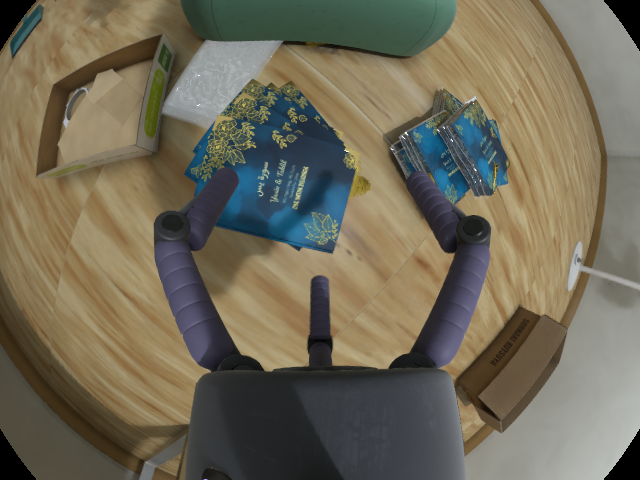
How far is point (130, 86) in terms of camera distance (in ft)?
0.85

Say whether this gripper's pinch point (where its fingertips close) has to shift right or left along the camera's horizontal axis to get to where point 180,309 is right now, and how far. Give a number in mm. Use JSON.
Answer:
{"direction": "left", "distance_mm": 41}

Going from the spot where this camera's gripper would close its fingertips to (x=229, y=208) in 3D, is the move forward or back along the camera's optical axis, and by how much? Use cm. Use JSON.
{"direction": "forward", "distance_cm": 7.1}

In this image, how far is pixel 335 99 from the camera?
14.08 inches

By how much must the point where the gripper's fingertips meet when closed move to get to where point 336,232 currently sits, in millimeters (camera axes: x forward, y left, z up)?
(95, -15, -4)

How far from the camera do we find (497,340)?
56.6 cm

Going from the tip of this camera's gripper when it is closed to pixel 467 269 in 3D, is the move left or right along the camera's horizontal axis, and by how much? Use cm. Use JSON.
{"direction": "right", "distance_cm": 4.6}

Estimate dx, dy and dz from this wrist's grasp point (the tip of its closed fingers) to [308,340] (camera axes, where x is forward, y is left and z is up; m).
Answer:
(0.005, 0.008, -0.077)

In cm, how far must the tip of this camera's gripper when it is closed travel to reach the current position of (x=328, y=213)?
9.1

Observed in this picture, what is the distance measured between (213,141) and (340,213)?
146 millimetres

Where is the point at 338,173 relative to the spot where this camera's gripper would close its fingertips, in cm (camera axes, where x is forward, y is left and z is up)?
(8.5, -1.7, 5.4)

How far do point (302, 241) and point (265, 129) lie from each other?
116 millimetres

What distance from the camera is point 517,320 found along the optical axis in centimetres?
55.4

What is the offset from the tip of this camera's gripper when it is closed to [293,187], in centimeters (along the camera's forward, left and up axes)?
(7.9, 2.6, 3.8)

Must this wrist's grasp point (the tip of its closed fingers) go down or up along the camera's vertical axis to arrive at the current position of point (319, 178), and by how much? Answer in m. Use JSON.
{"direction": "up", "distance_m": 0.048}

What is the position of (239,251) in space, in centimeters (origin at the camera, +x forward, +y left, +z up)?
(37.1, 14.0, -2.0)

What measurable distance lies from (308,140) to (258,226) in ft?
0.32

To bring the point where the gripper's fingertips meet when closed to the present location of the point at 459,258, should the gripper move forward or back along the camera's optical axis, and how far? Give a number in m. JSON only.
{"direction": "back", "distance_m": 0.064}

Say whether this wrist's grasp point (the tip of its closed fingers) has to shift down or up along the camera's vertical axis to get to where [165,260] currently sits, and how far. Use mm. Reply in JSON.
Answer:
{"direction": "down", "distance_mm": 18}

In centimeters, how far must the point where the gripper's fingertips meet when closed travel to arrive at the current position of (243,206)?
10.5
